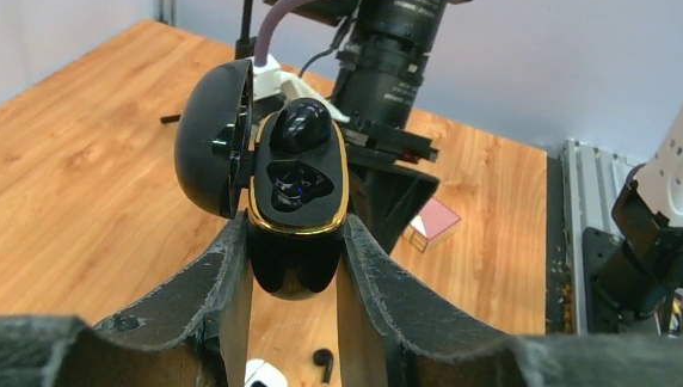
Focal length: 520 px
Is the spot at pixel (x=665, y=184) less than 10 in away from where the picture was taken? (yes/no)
No.

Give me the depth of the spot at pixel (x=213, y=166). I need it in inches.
About 4.0 in.

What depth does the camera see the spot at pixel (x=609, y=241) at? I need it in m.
About 0.659 m.

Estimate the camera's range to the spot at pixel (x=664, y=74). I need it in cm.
About 74.6 cm.

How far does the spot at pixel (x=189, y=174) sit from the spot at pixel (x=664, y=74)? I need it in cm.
About 82.0 cm.

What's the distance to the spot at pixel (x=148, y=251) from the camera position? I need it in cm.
About 52.0 cm.

